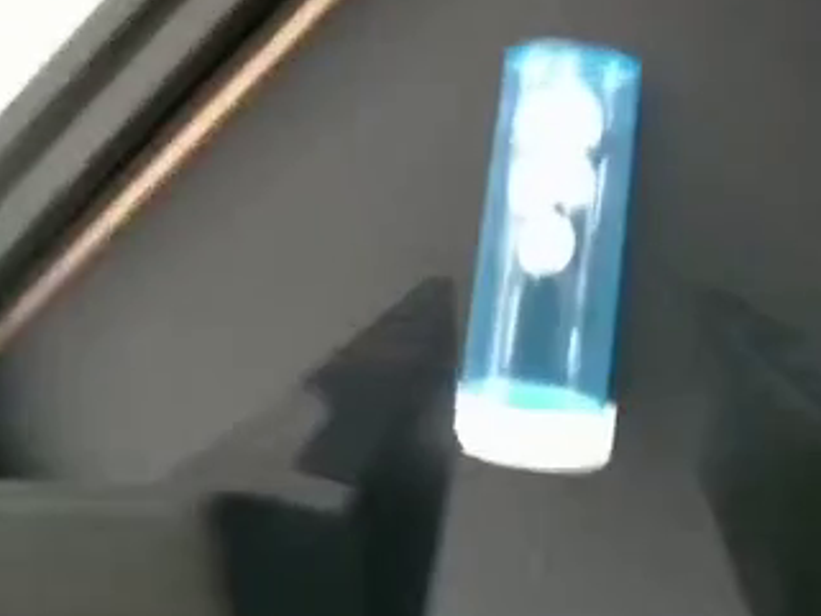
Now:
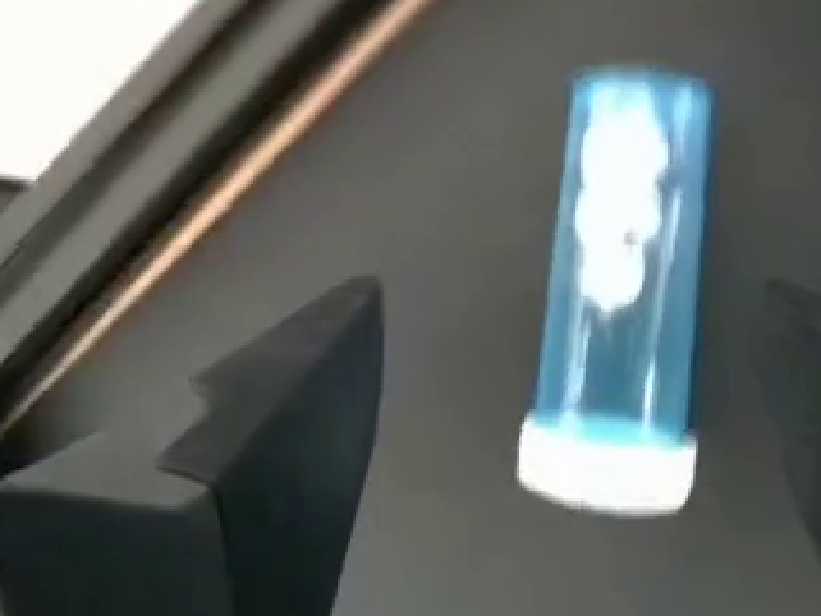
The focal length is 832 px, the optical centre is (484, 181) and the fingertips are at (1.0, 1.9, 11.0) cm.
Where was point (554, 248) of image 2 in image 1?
[485, 212]
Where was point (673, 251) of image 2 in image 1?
[599, 220]
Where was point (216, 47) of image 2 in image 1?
out of view
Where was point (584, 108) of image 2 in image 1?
[517, 75]
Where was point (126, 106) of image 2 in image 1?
[74, 56]
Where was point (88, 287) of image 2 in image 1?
[31, 245]
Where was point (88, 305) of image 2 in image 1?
[32, 262]
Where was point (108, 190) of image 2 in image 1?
[49, 148]
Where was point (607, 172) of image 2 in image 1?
[539, 142]
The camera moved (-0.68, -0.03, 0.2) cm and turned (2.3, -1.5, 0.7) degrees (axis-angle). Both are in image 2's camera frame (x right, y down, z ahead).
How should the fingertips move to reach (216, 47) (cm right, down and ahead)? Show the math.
In image 1: out of view, so can't triangulate
Depth by eye ≈ 14.5 cm
Right of the camera = (x - centre x) × depth / focal length = (216 - 484) × 14.5 / 832 = -4.7 cm
Down from the camera = (y - centre y) × depth / focal length = (47 - 181) × 14.5 / 832 = -2.3 cm
From the fingertips = (right, down, depth) - fingertips = (-4.7, -2.3, 14.5) - (1.0, 1.9, 11.0) = (-5.7, -4.2, 3.5) cm
Is that point where the fingertips would close? no
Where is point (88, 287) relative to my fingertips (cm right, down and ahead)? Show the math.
In image 1: (31, 245)
Lens distortion: small
With the camera's turn undone = (31, 245) rotated by (-2.3, 1.5, -0.7) degrees = (58, 283)
Disparity in x = 58 - 88 = -30 px
Pixels from centre = 58 - 484 = -426 px
Depth = (focal length × move right - pixels from centre × move ahead) / disparity = (832 × (-0.68) - (-426) × 0.2) / (-30) = (-565.76 - (-85.2)) / (-30) = -480.56 / (-30) = 16.0 cm
Right of the camera = (x - centre x) × depth / focal length = (88 - 484) × 16.0 / 832 = -7.6 cm
Down from the camera = (y - centre y) × depth / focal length = (287 - 181) × 16.0 / 832 = 2.0 cm
From the fingertips = (right, down, depth) - fingertips = (-7.6, 2.0, 16.0) - (1.0, 1.9, 11.0) = (-8.6, 0.1, 5.0) cm
Is that point where the fingertips would close? no
